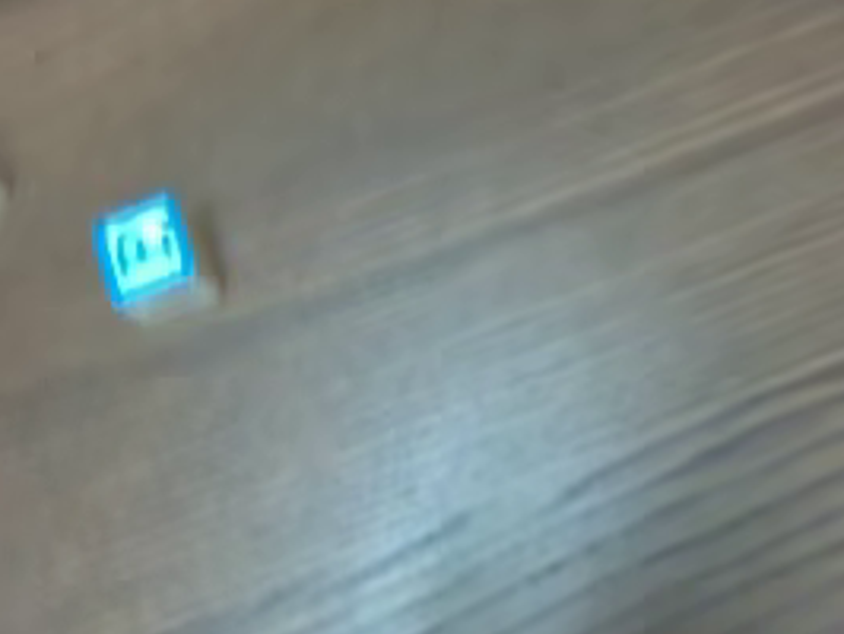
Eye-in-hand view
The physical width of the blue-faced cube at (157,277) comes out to 31 mm.
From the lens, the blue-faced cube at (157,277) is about 340 mm away.
